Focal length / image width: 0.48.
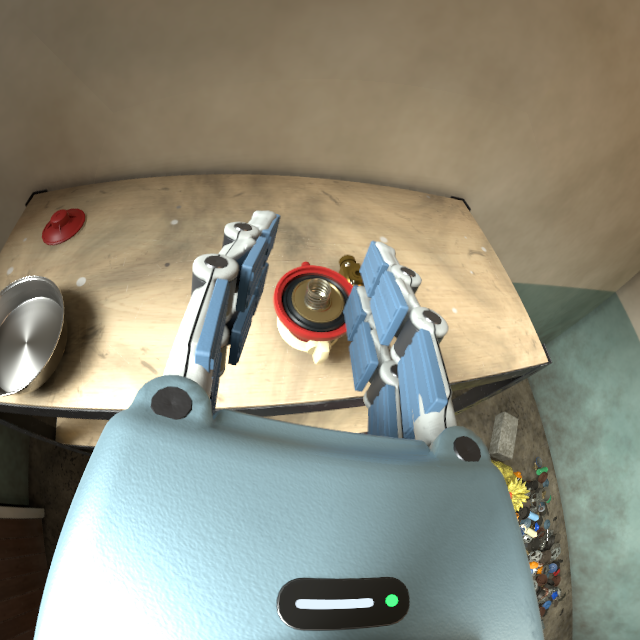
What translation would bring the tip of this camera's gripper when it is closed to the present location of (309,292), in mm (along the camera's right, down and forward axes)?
(-6, -8, 131)

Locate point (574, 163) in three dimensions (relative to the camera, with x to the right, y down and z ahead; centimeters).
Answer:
(62.9, -38.7, 50.1)

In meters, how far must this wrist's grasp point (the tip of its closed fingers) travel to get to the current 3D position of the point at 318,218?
0.331

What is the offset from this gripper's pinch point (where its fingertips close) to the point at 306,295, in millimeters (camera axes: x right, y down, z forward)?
(-10, -6, 140)

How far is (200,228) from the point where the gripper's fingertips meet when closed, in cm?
31.3

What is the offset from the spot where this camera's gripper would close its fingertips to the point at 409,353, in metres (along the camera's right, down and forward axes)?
(0.033, 0.028, -0.049)

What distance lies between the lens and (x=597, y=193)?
23.10 inches

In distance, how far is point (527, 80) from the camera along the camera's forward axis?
1.113ft

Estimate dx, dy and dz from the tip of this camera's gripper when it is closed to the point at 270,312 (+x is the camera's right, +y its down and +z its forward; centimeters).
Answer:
(-5.3, 0.9, 19.8)

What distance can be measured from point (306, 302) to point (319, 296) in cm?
2.4

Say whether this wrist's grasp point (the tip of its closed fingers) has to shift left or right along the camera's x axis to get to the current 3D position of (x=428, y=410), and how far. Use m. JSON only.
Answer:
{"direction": "right", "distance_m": 0.031}

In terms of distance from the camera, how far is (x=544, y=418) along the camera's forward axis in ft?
6.028

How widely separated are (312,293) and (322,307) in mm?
23

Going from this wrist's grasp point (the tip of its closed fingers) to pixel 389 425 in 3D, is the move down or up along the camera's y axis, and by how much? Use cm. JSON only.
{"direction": "down", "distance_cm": 5.3}

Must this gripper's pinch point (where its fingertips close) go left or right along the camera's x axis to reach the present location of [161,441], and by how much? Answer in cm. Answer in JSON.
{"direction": "left", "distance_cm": 2.2}

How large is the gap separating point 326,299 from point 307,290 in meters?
0.019

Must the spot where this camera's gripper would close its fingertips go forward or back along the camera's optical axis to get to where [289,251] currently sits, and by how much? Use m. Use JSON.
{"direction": "forward", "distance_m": 0.253}

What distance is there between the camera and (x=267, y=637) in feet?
0.074

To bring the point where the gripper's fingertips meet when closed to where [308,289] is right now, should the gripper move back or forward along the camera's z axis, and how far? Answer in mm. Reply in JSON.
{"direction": "forward", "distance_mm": 129}

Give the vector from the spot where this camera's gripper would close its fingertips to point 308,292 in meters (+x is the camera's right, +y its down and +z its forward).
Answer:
(-0.007, -0.008, 0.131)
